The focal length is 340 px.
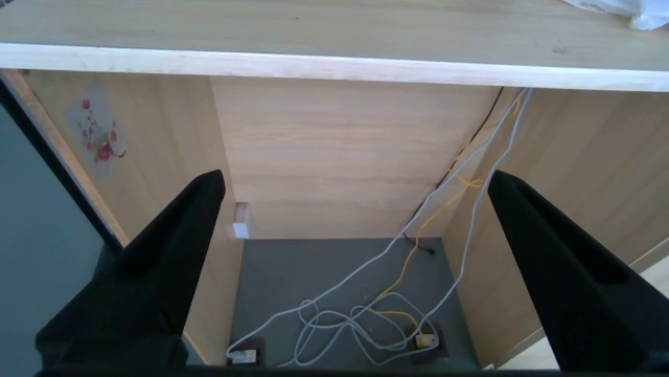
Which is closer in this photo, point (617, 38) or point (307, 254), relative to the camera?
point (617, 38)

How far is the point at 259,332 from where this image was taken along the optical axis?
1078 mm

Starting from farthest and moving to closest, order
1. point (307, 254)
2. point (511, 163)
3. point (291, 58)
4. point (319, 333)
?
1. point (307, 254)
2. point (319, 333)
3. point (511, 163)
4. point (291, 58)

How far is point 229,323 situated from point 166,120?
69.7cm

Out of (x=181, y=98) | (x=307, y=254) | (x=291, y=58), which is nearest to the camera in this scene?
(x=291, y=58)

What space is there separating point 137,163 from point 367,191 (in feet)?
2.475

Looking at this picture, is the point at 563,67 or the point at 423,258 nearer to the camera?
the point at 563,67

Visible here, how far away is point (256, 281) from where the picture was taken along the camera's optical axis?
1175mm

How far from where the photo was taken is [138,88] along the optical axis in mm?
454

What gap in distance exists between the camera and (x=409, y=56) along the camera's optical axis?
251mm

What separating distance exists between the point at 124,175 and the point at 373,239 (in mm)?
986

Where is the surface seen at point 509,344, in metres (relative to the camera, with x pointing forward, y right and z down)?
(0.927, 0.454, 0.395)

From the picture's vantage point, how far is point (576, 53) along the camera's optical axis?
281mm

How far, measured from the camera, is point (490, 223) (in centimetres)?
100.7

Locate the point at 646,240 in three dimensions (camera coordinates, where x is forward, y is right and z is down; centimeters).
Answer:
(57.5, 50.5, 7.3)

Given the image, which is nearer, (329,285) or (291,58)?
(291,58)

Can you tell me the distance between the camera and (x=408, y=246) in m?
1.291

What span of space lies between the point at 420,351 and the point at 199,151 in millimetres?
865

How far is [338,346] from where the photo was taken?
1069 millimetres

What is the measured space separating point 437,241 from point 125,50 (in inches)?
48.37

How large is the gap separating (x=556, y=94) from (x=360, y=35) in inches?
26.57

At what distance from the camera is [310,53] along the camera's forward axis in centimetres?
24.1

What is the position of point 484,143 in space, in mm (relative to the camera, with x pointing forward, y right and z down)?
(976, 409, -144)
